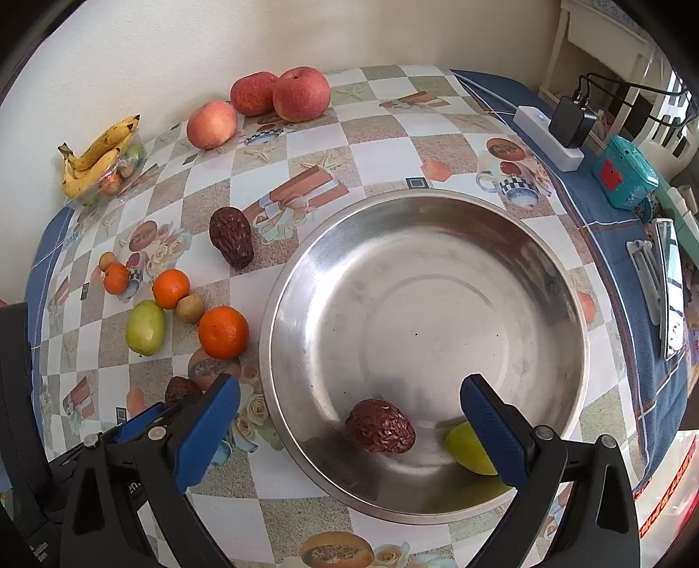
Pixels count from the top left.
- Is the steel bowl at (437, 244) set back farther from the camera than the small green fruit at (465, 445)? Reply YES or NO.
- YES
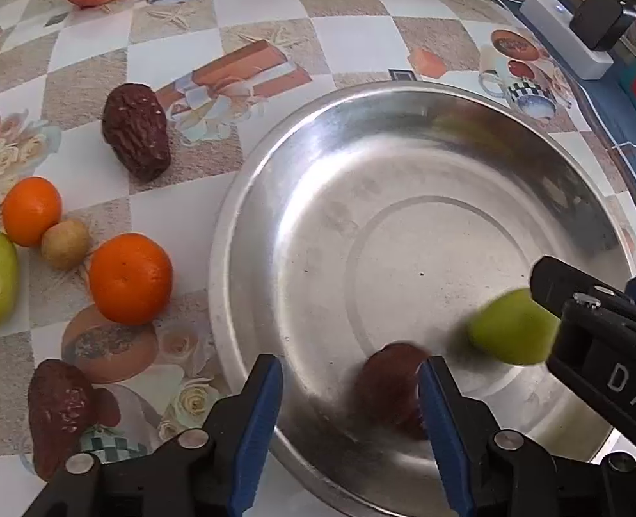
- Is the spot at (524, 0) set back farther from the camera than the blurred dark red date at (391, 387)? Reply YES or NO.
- YES
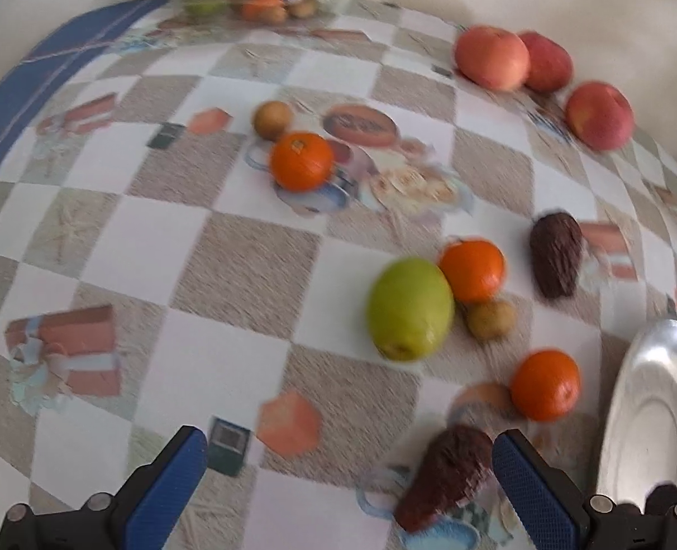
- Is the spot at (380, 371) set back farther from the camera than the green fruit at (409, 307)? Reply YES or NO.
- YES
